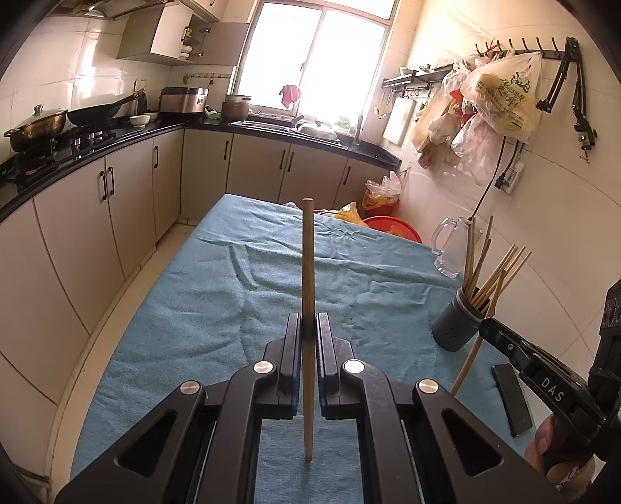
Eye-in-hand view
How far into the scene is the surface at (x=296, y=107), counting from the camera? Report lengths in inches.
65.2 inches
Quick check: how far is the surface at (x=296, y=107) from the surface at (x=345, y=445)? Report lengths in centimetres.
204.7 centimetres
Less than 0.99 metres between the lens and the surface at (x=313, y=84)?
no
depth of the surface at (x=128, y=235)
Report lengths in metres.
0.971 metres
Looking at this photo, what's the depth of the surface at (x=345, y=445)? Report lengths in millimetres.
197 millimetres
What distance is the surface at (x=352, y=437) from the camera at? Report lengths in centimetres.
20.6 centimetres
